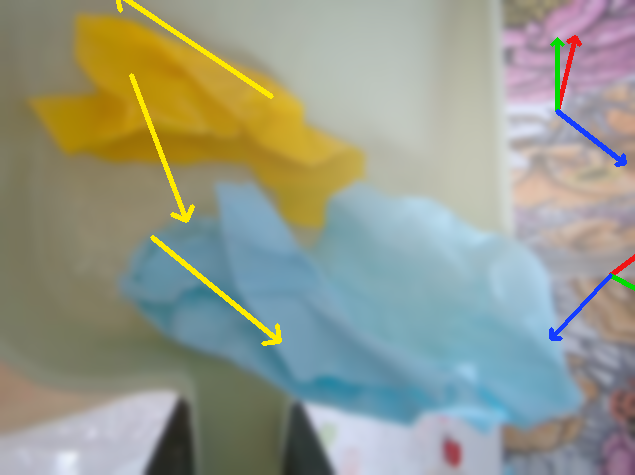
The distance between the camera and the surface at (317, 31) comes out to 10.8 centimeters.
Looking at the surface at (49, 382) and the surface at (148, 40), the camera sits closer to the surface at (49, 382).
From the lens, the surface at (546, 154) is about 60.5 centimeters away.
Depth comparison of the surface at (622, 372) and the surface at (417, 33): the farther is the surface at (622, 372).
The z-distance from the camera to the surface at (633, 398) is 85.1 centimeters.
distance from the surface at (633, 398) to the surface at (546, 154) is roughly 52.2 centimeters
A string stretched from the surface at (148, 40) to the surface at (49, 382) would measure 7.9 centimeters.
